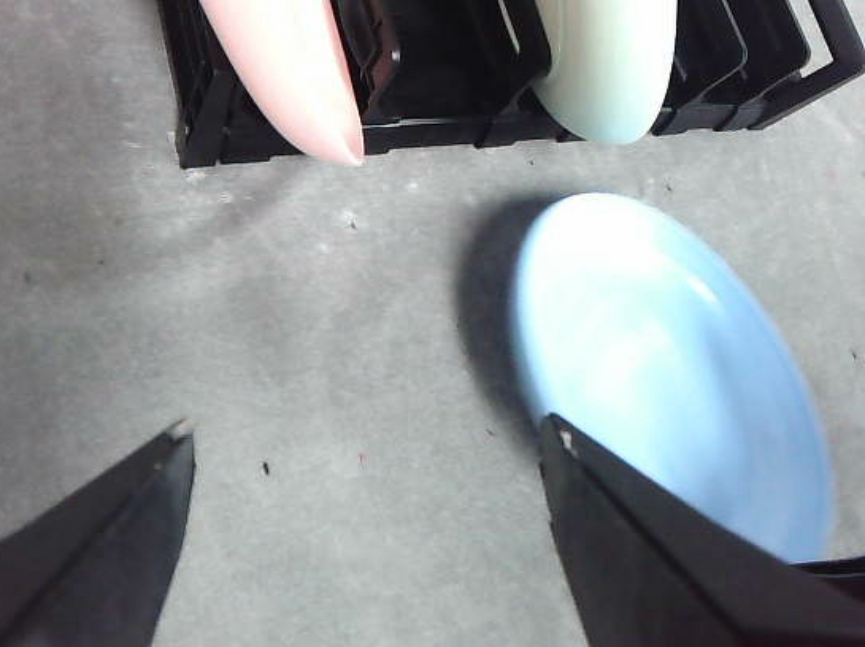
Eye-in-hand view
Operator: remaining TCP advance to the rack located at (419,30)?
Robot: 30.9 cm
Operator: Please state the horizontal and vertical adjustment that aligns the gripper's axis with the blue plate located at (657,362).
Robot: 15.8 cm to the right and 11.8 cm down
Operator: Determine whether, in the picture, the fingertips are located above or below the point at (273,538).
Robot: above
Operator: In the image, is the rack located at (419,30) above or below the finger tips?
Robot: above
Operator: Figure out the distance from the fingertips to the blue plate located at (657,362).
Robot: 31.9 cm
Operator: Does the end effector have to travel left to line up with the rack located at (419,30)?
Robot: no
